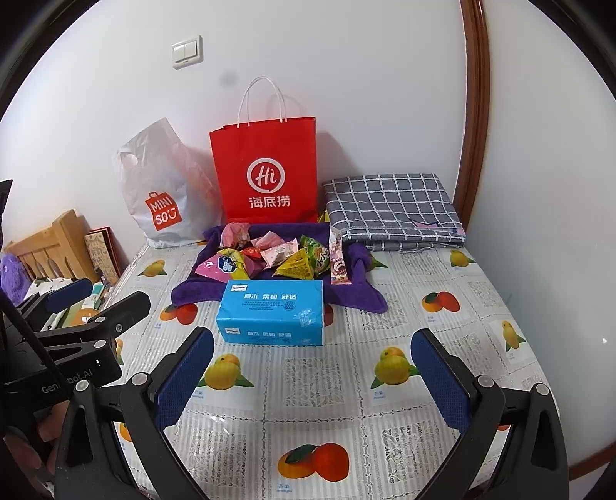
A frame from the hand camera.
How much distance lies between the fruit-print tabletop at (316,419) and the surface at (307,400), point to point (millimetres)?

31 millimetres

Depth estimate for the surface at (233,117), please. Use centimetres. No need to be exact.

51 centimetres

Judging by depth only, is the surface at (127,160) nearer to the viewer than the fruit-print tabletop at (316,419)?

nope

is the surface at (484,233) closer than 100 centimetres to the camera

yep

